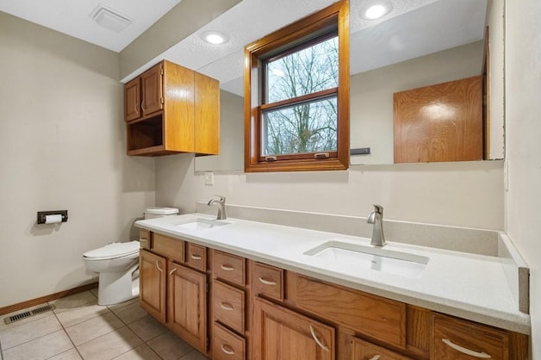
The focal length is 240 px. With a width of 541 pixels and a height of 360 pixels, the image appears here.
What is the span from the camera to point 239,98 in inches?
79.4

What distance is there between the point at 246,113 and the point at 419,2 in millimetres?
1237

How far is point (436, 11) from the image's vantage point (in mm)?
1223

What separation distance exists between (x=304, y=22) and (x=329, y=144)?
827 millimetres

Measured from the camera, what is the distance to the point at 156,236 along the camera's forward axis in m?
1.77

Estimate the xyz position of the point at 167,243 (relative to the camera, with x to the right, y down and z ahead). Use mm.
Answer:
(-707, 434, 1656)

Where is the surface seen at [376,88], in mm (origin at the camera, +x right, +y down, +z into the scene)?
(599, -521, 1370)

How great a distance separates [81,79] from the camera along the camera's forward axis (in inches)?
96.3

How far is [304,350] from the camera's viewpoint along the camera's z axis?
97 centimetres

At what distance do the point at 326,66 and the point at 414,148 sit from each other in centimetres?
80

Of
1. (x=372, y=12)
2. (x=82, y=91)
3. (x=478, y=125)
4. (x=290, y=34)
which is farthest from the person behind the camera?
(x=82, y=91)

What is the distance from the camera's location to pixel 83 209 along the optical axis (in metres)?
2.44

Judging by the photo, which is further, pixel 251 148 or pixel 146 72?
pixel 146 72

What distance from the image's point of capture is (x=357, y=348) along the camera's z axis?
33.0 inches

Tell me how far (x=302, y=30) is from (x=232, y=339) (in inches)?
75.5

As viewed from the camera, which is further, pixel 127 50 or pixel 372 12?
pixel 127 50

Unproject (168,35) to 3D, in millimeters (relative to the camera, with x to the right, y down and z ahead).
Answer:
(-871, -1231, 2051)

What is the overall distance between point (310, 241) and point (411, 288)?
60 centimetres

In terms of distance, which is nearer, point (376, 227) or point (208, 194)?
point (376, 227)

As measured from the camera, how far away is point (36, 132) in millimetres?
2178

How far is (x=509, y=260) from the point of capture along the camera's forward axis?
0.76 meters

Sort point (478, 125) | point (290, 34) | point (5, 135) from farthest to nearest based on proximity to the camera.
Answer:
point (5, 135)
point (290, 34)
point (478, 125)

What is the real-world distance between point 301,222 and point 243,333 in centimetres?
71
